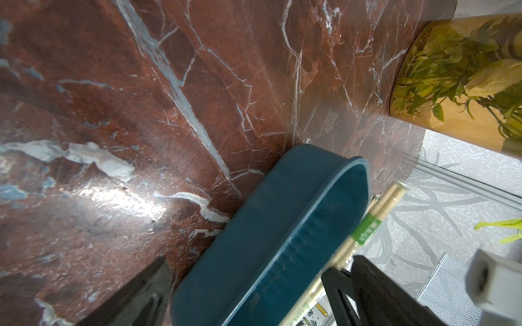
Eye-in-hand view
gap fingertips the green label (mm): 113
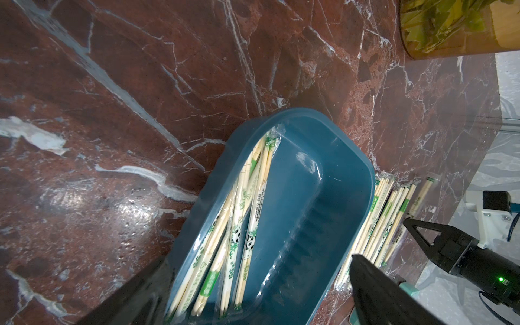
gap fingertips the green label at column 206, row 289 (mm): 131
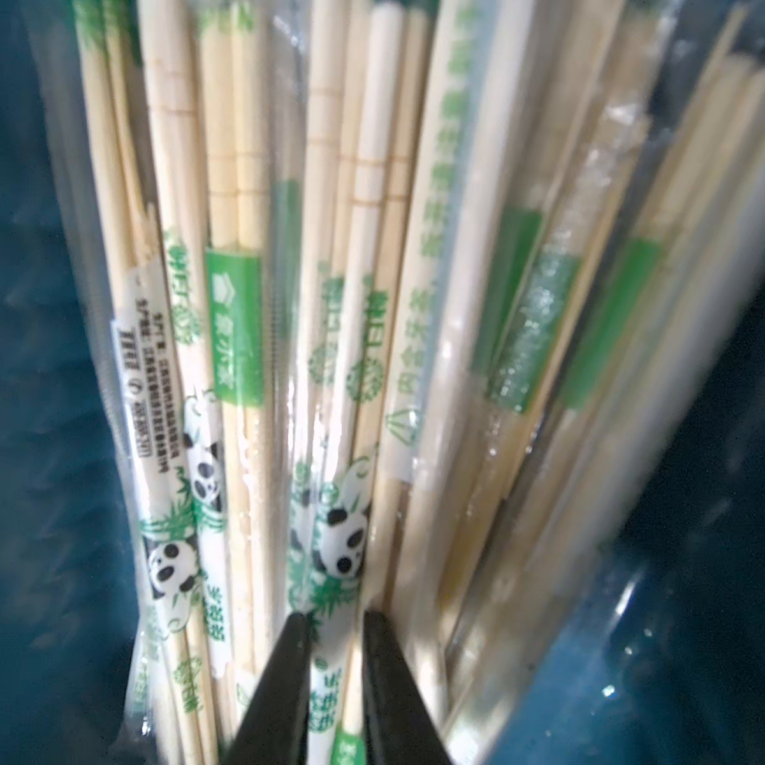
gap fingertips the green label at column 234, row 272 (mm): 74
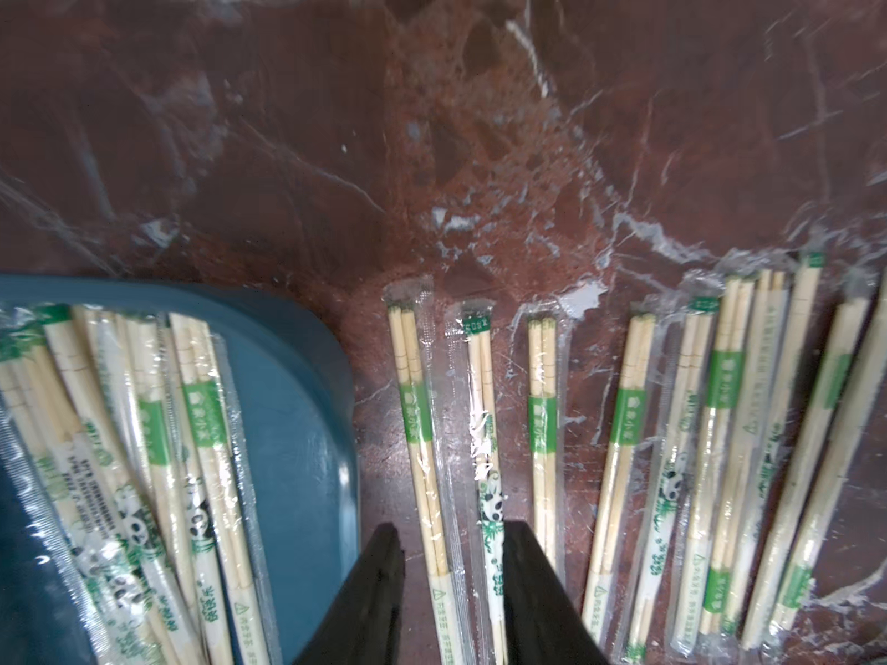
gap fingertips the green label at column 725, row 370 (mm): 152
